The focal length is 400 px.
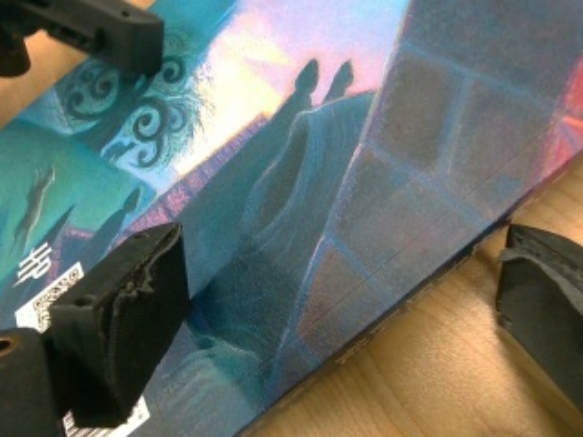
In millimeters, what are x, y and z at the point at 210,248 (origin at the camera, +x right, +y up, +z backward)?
(-23, -9, -114)

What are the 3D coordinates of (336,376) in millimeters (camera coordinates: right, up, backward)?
(13, -46, -115)

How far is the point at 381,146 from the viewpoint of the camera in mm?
100

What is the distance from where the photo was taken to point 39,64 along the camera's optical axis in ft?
0.897

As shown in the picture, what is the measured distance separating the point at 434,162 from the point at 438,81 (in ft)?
0.078

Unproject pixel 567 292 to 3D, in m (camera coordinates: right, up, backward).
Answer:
(0.049, -0.013, -0.067)

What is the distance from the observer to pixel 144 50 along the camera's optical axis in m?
0.141

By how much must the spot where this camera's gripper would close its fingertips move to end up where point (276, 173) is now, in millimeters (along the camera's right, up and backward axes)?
(-18, 19, -1)

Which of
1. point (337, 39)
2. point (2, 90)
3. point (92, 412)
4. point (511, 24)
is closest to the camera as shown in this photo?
point (92, 412)

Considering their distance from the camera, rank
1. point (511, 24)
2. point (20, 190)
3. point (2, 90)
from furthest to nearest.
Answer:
1. point (2, 90)
2. point (20, 190)
3. point (511, 24)

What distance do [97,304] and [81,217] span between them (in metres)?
0.118

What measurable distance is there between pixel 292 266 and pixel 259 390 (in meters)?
0.030

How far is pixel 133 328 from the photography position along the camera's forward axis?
0.070m

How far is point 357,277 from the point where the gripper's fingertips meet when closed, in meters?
0.022

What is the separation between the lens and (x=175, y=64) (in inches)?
6.66

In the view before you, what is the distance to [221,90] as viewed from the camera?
0.483 feet

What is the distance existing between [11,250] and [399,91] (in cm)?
16.9

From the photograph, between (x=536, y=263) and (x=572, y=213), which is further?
(x=572, y=213)

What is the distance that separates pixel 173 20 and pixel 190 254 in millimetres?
127

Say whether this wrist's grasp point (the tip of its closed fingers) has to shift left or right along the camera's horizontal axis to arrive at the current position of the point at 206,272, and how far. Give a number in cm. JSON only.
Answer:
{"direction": "left", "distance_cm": 3.7}

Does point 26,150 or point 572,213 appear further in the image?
point 26,150

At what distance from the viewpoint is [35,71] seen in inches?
10.63

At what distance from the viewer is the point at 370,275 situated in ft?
0.295

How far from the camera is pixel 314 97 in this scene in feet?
0.402

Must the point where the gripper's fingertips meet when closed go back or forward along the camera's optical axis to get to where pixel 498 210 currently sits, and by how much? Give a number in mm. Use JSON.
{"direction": "back", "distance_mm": 28}

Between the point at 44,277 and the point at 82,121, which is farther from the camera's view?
the point at 82,121

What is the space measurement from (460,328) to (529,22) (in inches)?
3.26
